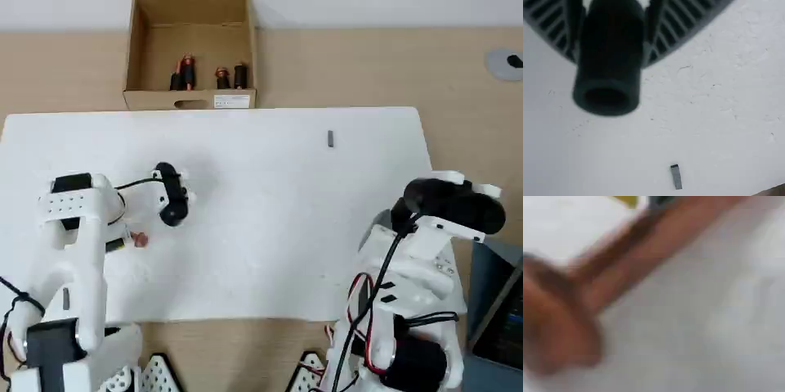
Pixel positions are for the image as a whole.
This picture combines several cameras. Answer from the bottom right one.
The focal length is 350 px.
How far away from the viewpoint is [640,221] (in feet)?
0.415

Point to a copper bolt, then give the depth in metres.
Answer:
[626, 259], 0.128 metres

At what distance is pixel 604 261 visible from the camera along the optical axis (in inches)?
5.00

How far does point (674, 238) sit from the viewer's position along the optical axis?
0.130m

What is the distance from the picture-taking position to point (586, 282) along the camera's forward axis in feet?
0.416

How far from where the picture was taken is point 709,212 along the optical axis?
13.1cm

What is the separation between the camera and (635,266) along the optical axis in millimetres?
130

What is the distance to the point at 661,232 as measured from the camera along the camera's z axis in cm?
12.8
